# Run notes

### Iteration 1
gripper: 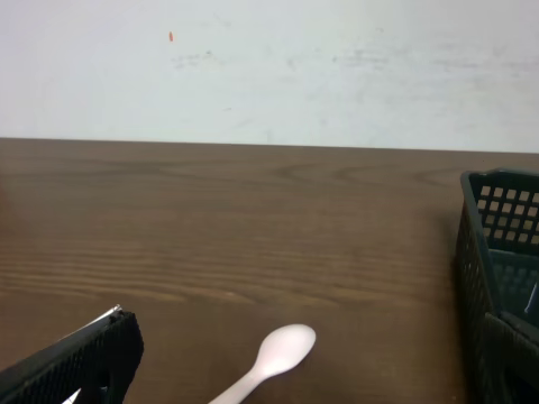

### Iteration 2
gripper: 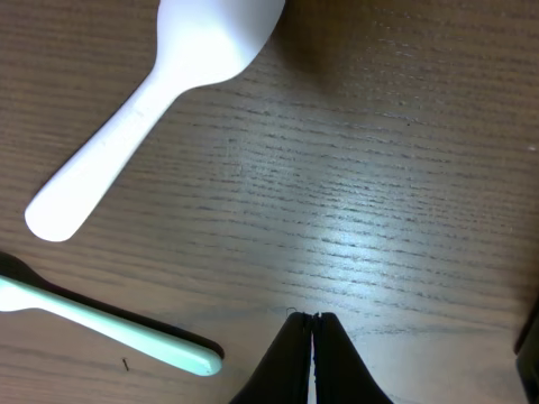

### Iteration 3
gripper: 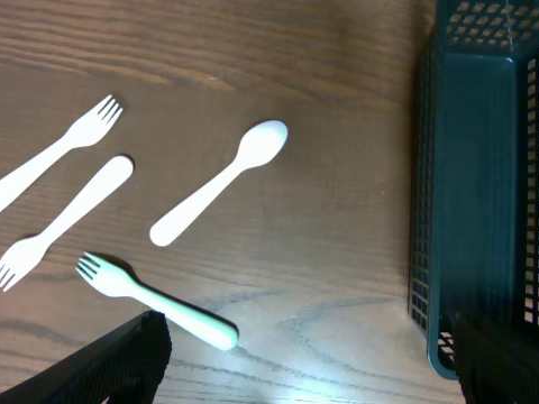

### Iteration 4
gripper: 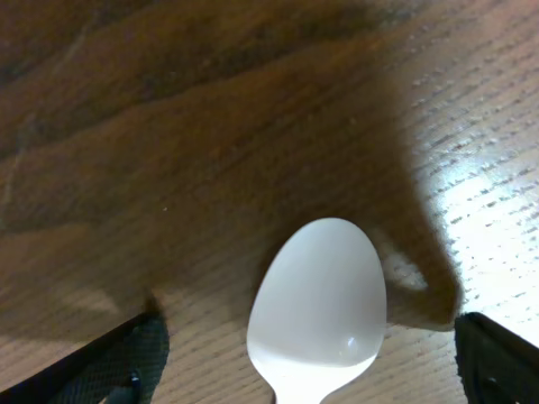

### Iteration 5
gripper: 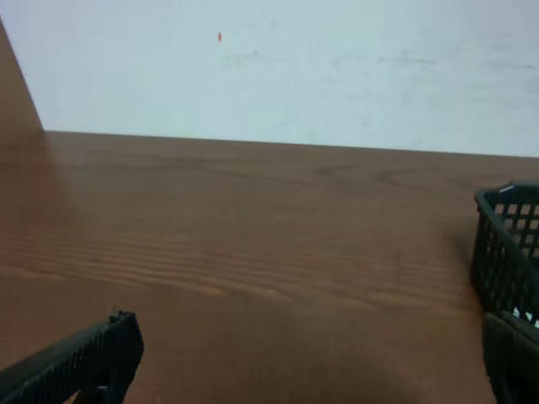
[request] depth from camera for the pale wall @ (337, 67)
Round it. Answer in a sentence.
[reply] It's roughly 21 inches from the lens.
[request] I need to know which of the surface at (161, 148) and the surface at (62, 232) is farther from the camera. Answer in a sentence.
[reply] The surface at (161, 148) is the more distant one.
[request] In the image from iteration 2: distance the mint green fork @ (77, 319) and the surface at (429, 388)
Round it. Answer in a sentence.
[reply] My estimate is 8 inches.
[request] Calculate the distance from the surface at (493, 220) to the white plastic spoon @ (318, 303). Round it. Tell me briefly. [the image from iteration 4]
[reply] Straight line: 2 inches.
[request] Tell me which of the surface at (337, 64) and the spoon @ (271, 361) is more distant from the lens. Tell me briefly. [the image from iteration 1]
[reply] Farther: the surface at (337, 64)
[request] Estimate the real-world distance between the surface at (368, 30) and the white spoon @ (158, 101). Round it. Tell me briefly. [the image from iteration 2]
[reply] Close to 3 inches.
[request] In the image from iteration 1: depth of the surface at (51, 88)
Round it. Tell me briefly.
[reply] About 24 inches from the camera.
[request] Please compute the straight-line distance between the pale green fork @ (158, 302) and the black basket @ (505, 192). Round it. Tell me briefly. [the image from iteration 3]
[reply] Roughly 13 inches.
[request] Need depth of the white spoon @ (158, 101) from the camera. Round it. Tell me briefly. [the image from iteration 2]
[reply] Looks like 6 inches.
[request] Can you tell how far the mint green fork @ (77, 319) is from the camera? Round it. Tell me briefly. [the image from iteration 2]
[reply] Close to 8 inches.
